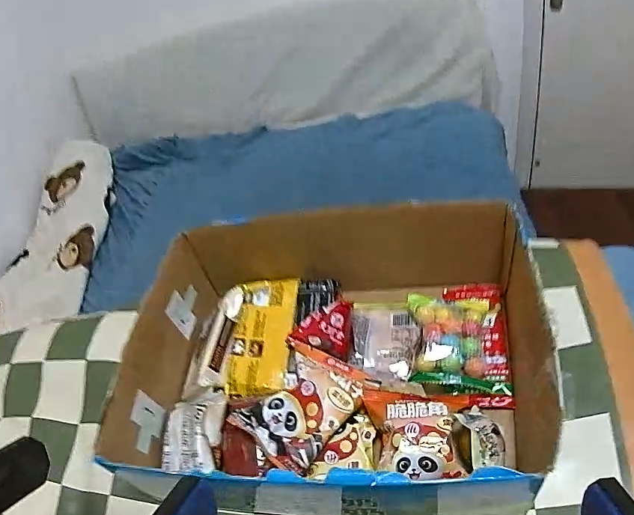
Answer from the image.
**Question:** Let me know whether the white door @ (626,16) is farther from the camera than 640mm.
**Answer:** Yep

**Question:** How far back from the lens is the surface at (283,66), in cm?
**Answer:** 171.4cm

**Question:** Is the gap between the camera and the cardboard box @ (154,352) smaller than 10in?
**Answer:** Nope

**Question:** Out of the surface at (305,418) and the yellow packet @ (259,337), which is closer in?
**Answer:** The surface at (305,418)

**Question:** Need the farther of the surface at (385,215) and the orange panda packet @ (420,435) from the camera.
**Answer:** The surface at (385,215)

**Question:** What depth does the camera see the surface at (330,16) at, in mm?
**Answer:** 1603mm

